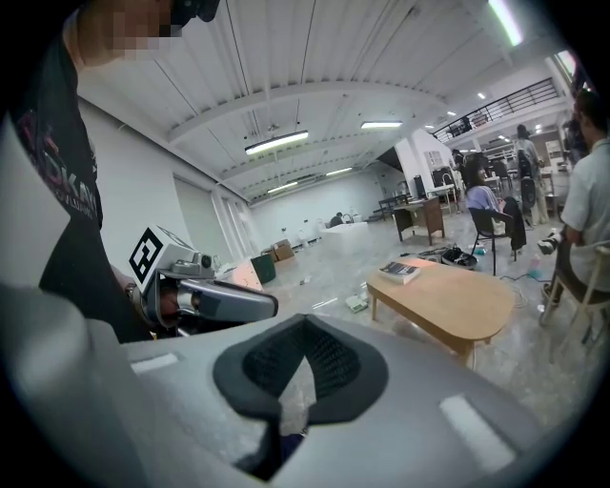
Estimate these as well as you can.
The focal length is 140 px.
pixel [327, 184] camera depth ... 484 cm
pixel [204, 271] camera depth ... 17 cm
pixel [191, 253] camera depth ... 16 cm
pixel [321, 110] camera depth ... 209 cm
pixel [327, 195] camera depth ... 490 cm
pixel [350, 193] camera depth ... 489 cm
